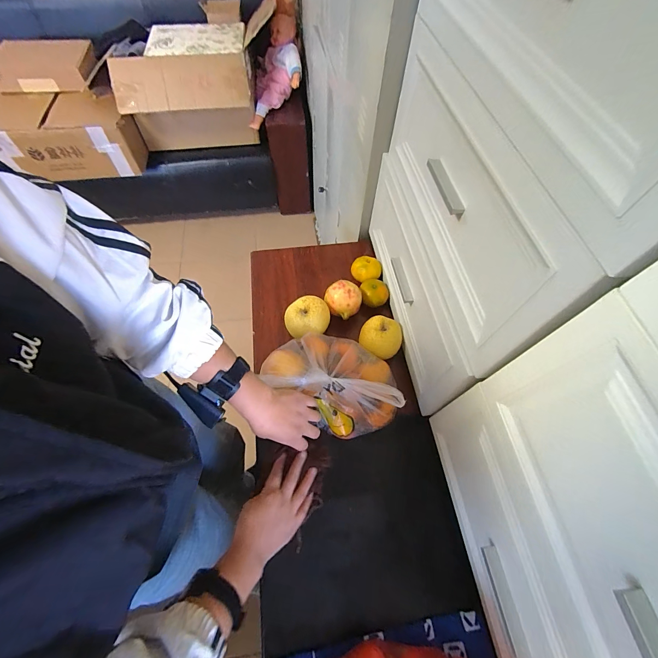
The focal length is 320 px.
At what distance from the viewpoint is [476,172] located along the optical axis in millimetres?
365

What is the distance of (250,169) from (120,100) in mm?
551

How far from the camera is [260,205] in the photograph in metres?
1.766

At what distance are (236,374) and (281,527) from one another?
24.6cm

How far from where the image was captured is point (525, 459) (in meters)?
0.343

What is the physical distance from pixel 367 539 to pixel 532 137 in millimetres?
575

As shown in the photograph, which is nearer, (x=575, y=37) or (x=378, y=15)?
(x=575, y=37)

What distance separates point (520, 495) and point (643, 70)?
1.249 feet

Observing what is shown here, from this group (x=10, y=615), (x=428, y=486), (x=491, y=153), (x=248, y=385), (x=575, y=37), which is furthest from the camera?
(x=428, y=486)

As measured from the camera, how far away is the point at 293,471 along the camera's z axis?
0.523 metres

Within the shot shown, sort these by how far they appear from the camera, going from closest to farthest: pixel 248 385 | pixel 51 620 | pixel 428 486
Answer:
pixel 51 620 → pixel 248 385 → pixel 428 486

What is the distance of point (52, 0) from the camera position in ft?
4.602

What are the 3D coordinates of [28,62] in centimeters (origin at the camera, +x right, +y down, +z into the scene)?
(-121.6, -107.7, 128.8)

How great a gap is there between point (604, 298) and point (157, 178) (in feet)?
6.133

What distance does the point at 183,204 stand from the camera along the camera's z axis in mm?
1727

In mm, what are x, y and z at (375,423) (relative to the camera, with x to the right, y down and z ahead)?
(81, 164, 552)

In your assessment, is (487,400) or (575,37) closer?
(575,37)

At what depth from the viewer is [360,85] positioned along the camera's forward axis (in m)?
1.017

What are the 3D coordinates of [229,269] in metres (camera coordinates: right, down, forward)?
(-0.600, -0.358, 1.926)

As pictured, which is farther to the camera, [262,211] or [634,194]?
[262,211]

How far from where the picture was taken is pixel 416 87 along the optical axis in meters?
0.478

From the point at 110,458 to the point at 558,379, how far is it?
33.7 cm

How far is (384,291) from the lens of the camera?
2.255ft
